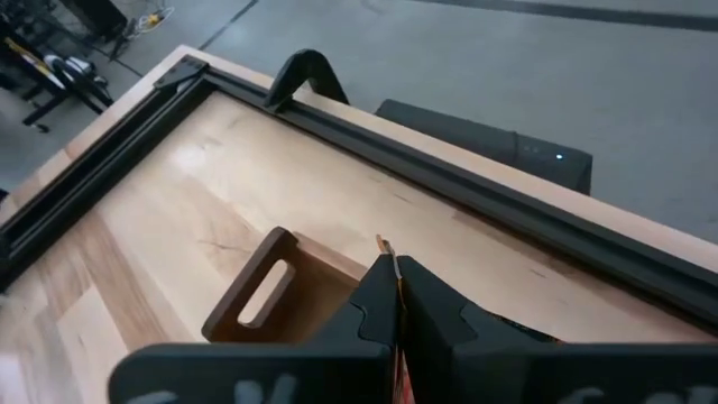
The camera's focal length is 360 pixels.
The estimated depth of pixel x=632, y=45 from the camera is 52 in.
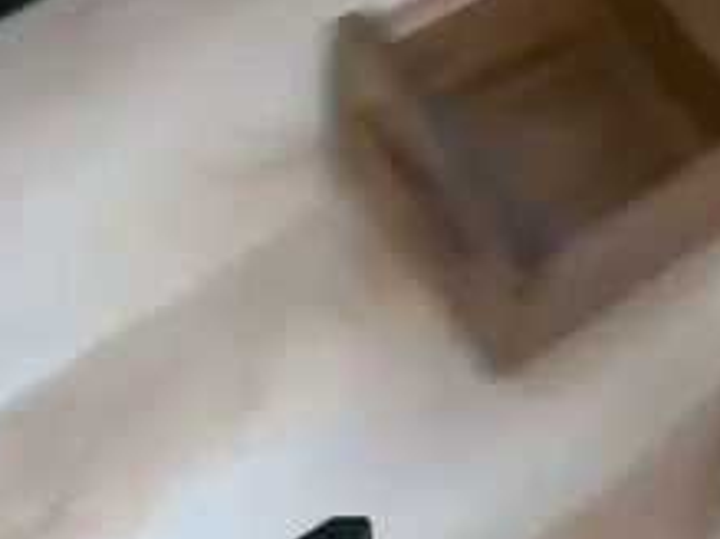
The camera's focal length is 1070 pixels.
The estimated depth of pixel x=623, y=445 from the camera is 10 in.
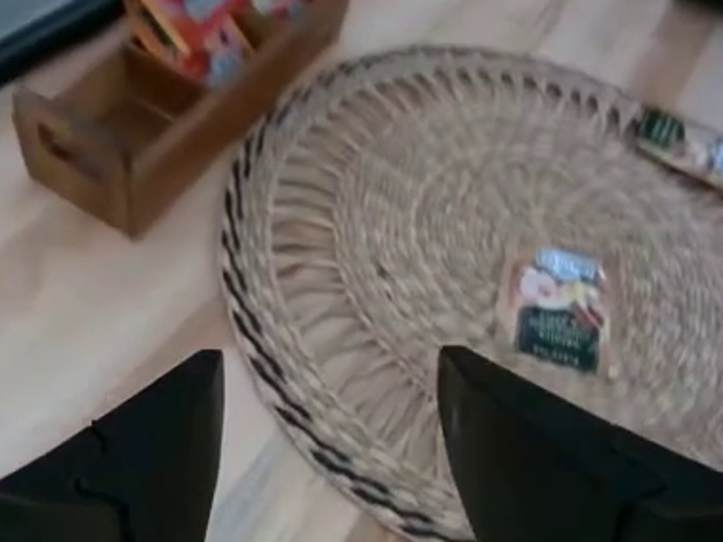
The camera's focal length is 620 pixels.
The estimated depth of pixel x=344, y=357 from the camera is 12 in.
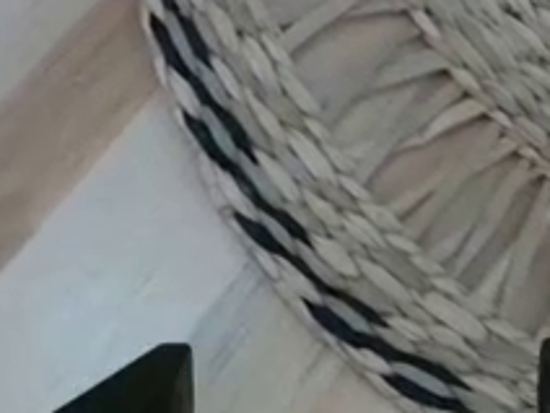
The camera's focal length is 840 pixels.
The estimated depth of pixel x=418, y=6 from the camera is 8 in.
